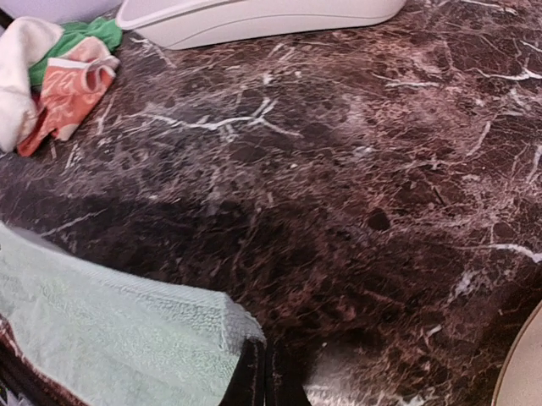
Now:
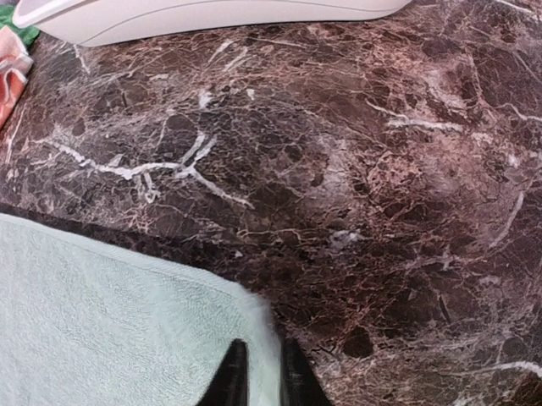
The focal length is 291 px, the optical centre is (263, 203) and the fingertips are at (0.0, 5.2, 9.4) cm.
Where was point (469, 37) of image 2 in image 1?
[444, 29]
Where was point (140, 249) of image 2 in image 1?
[222, 172]
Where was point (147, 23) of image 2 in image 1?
[223, 31]
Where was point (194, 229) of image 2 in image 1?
[263, 154]
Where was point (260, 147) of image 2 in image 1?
[306, 103]
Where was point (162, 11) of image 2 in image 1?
[234, 23]
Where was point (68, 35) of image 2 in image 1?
[160, 39]
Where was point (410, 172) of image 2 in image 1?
[403, 111]
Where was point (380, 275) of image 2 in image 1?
[389, 172]
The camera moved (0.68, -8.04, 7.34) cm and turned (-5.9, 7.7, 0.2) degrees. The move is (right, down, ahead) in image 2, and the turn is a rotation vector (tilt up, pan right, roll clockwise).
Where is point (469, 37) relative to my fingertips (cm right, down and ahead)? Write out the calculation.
In image 1: (444, 29)
Lens distortion: too large to triangulate
Estimated depth ≈ 14.6 cm
Right of the camera ≈ 14.6 cm
Down from the camera ≈ -11.8 cm
Offset = (right, down, depth) - fingertips = (14.6, -11.8, 14.6) - (0.0, 5.2, 9.4) = (14.6, -17.0, 5.2) cm
Would the fingertips close on that exact spot? no
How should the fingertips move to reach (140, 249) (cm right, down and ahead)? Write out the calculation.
In image 1: (222, 172)
Lens distortion: small
With the camera's turn undone = (222, 172) rotated by (5.9, -7.7, -0.2) degrees = (180, 140)
Shift in y = 140 - 249 = -109 px
Pixels from centre = 140 - 203 = -63 px
Depth = (focal length · move down - pixels from centre · move ahead) / shift = (291 · (-8.04) - (-63) · 7.34) / (-109) = (-2339.64 - (-462.42)) / (-109) = -1877.22 / (-109) = 17.2 cm
Right of the camera ≈ -7.8 cm
Down from the camera ≈ 3.0 cm
Offset = (right, down, depth) - fingertips = (-7.8, 3.0, 17.2) - (0.0, 5.2, 9.4) = (-7.8, -2.2, 7.8) cm
Would the fingertips close on that exact spot? no
